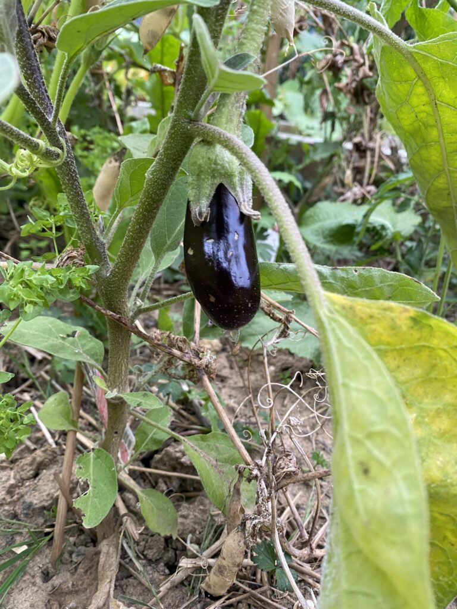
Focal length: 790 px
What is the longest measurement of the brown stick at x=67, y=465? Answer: 19.0 centimetres
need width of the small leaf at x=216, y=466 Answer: 3.9 centimetres
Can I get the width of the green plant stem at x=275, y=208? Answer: 0.9 centimetres
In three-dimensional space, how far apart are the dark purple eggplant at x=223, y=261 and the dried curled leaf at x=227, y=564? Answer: 25.0 centimetres
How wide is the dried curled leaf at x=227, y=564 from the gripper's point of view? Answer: 1.9 centimetres
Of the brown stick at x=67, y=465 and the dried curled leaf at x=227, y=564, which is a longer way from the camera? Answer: the brown stick
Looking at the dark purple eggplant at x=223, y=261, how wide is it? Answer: 5.0 centimetres
